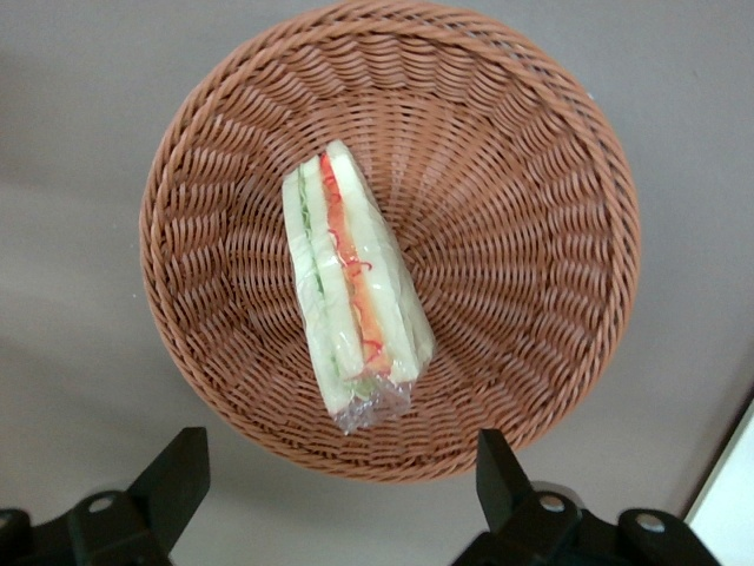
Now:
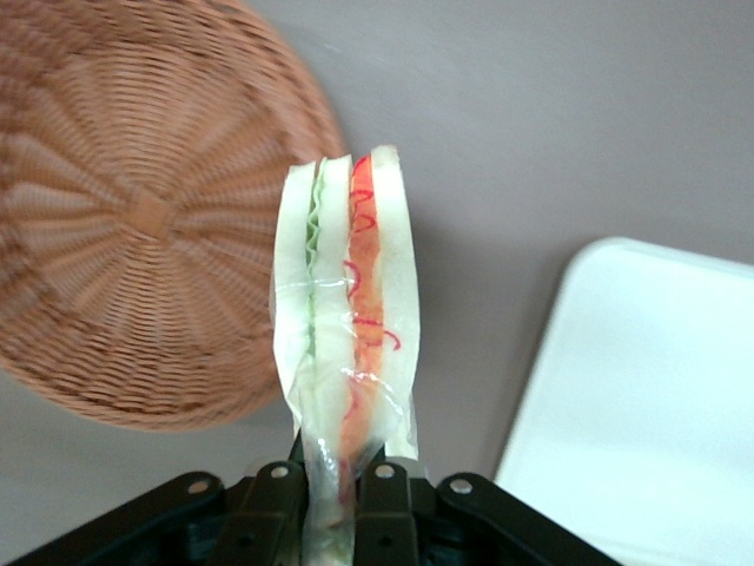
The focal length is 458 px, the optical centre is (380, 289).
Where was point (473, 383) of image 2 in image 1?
[677, 425]
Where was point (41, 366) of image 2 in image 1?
[265, 418]
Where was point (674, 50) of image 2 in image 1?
out of view
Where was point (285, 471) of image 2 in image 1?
on the gripper
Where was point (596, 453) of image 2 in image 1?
out of view
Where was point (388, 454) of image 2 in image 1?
moved
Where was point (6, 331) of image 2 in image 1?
[231, 384]
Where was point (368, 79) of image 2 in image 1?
[622, 129]
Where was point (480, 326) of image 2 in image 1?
[695, 371]
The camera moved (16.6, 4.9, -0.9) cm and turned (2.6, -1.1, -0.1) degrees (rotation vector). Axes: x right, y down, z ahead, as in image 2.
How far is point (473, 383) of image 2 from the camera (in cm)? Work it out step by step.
In image 1: (677, 425)
Lens distortion: small
Corrected for the turn = (677, 425) rotated by (-2.6, 1.1, 0.1) degrees = (694, 450)
Shift in x = 694 - 473 = 221 px
Pixels from centre = 694 - 380 = 314 px
Depth = (focal length · move right - pixels from centre · move ahead) / shift = (458 · 16.6 - 314 · (-0.9)) / 221 = (7602.8 - (-282.6)) / 221 = 7885.4 / 221 = 35.7 cm
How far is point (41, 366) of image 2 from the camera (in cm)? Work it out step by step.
In image 1: (265, 418)
Lens distortion: small
Corrected for the turn = (265, 418) rotated by (-2.6, 1.1, 0.1) degrees = (273, 440)
Shift in x = 273 - 41 = 232 px
Pixels from centre = 273 - 380 = -107 px
Depth = (focal length · move right - pixels from centre · move ahead) / shift = (458 · 16.6 - (-107) · (-0.9)) / 232 = (7602.8 - 96.3) / 232 = 7506.5 / 232 = 32.4 cm
